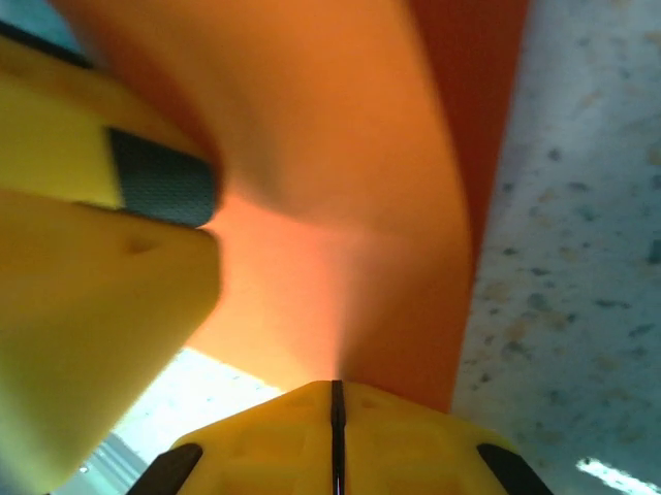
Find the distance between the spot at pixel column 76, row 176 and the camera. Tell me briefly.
Maybe 7.7 centimetres.
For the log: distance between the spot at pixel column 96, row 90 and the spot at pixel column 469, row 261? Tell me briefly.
Roughly 7.9 centimetres in a straight line.
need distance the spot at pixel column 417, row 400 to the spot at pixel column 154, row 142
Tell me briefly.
About 7.4 centimetres, straight-line.
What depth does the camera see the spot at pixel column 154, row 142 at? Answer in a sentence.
It's about 7.9 centimetres away.
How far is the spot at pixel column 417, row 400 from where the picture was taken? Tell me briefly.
Approximately 8.2 centimetres.
